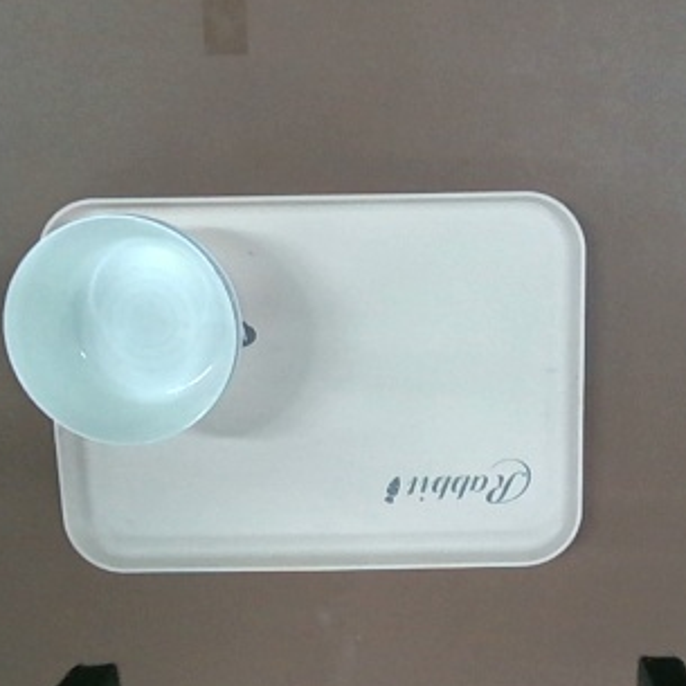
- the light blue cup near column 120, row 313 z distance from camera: 47.8cm
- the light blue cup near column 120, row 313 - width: 11.9cm
